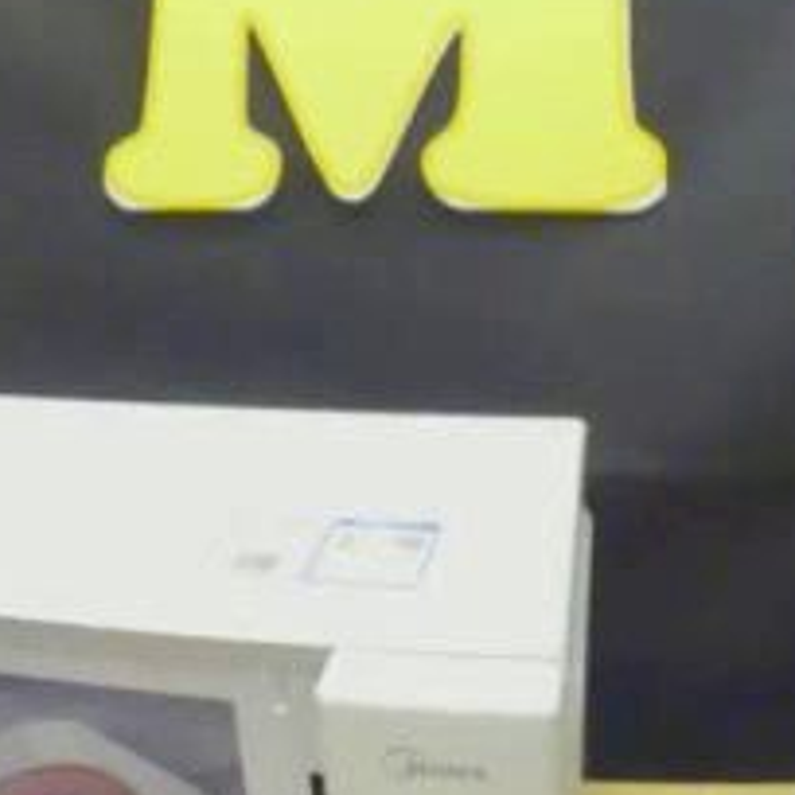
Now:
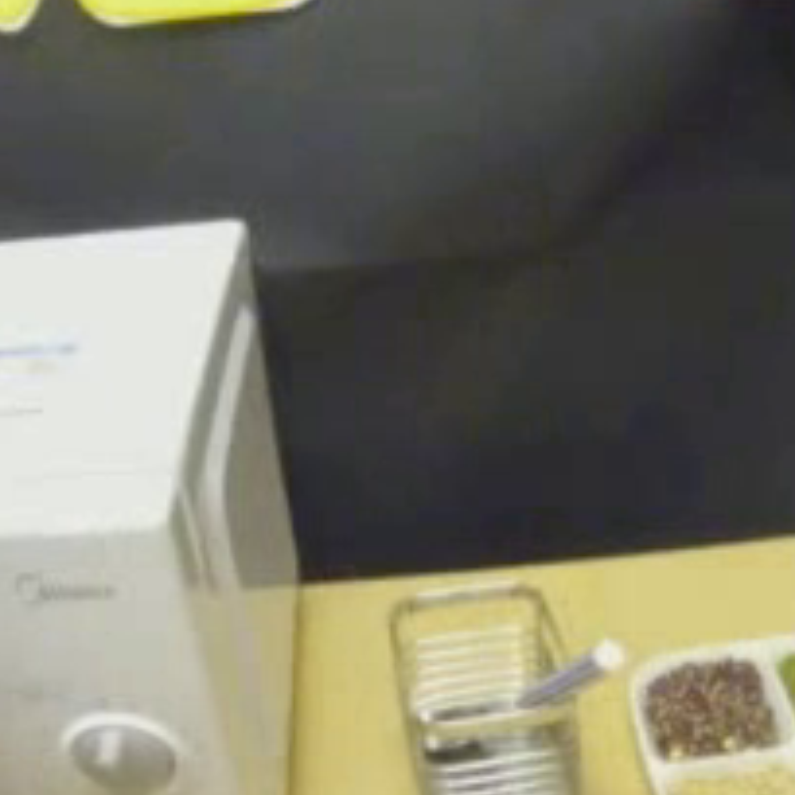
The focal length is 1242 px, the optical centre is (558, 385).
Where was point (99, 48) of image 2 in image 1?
[439, 228]
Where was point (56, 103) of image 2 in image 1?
[387, 273]
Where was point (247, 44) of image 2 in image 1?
[587, 241]
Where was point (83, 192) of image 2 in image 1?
[412, 368]
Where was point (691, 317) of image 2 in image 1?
out of view
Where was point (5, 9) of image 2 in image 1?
[349, 177]
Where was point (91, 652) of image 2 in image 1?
out of view
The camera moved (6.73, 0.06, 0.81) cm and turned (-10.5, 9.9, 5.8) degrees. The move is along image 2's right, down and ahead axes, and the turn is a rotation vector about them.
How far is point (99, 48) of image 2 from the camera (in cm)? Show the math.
Match in image 1: (439, 228)
Lens distortion: too large to triangulate
Estimated depth ≈ 72.4 cm
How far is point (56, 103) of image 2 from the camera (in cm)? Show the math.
Match in image 1: (387, 273)
Lens distortion: too large to triangulate
Estimated depth ≈ 73.3 cm
